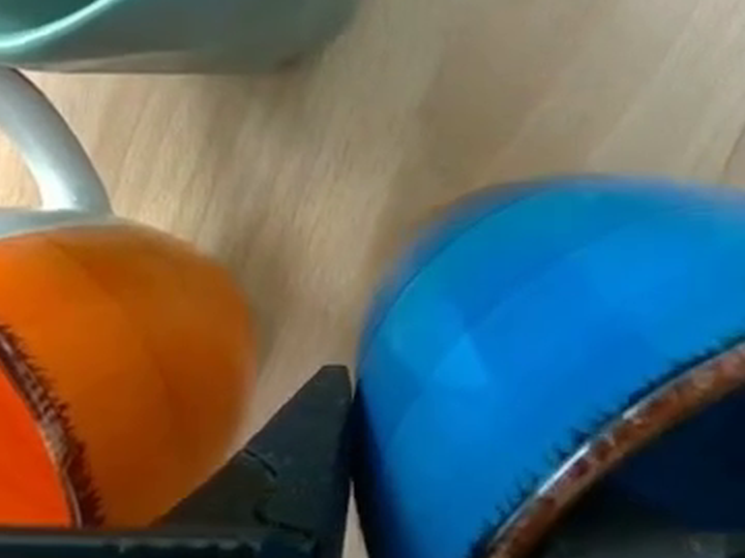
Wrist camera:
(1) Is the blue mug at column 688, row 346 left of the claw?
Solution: No.
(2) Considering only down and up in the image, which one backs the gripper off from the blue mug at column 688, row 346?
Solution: Down.
